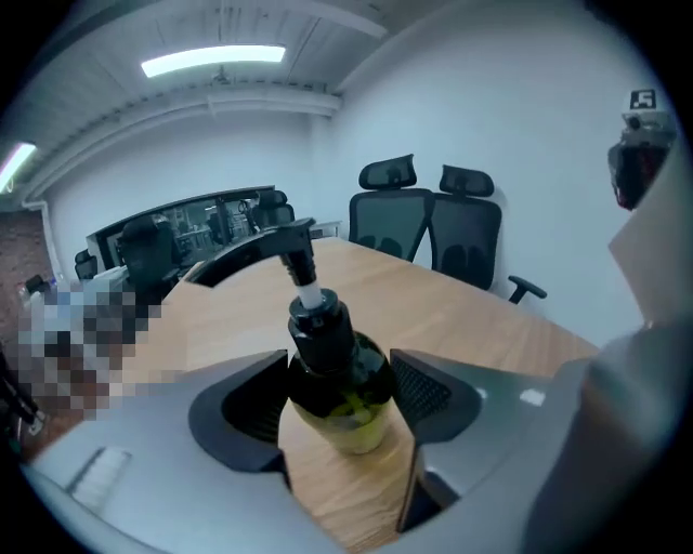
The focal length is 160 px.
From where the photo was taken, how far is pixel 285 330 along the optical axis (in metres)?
0.234

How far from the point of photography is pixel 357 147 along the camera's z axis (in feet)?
4.789

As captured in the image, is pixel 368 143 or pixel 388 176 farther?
pixel 368 143

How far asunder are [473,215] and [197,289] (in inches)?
43.14

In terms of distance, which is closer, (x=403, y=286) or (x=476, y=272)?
(x=403, y=286)

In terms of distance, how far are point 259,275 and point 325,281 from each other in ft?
0.675

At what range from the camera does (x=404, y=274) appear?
0.410m

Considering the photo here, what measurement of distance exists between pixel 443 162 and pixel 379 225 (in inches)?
27.68

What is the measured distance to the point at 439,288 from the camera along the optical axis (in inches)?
13.04

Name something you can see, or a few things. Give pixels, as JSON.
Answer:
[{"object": "bottle", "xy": [338, 388]}]

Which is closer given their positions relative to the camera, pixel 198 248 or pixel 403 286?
pixel 403 286

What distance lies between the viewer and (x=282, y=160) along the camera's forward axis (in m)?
1.778

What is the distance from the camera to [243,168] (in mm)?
1563

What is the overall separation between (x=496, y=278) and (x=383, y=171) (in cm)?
85.7

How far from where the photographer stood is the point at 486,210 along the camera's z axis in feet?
1.950

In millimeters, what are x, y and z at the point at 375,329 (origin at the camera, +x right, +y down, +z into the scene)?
(44, 80, 231)

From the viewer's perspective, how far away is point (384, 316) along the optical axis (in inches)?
10.19

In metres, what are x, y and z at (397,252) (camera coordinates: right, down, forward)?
(0.225, -0.097, 0.675)
